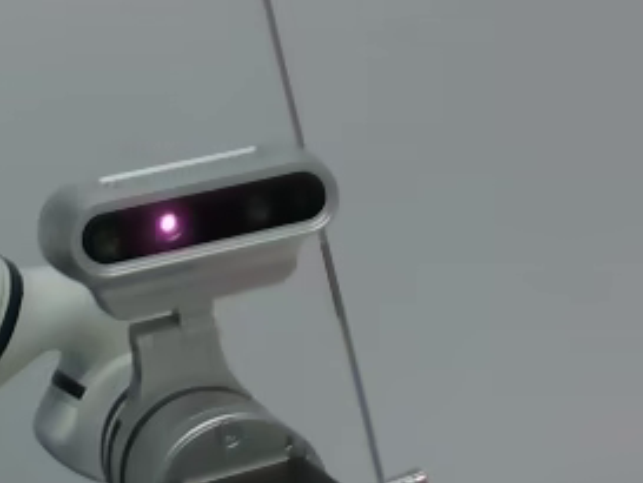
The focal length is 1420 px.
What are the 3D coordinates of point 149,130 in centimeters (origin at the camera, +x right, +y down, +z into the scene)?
(-10.1, -6.5, 83.5)

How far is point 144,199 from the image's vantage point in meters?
0.455

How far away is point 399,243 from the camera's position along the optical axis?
2.828ft

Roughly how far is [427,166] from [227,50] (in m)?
0.138

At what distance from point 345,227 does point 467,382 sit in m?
0.121

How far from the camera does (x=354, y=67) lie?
0.851 m

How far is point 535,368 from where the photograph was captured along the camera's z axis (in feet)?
2.885

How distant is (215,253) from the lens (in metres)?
0.466

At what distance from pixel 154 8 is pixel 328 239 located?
17.1 cm

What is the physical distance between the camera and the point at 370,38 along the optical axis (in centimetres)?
85.2

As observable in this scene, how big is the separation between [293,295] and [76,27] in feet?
0.669

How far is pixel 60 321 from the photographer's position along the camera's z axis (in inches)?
22.16

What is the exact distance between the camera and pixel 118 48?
82.9cm

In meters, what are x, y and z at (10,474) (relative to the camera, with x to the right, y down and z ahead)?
(-0.183, 0.138, 0.829)

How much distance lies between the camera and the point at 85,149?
82.9 centimetres

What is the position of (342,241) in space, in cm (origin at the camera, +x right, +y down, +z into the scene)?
(1.3, 0.0, 85.6)

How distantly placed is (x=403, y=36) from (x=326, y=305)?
16.6 cm

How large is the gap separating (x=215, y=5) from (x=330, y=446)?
0.272m
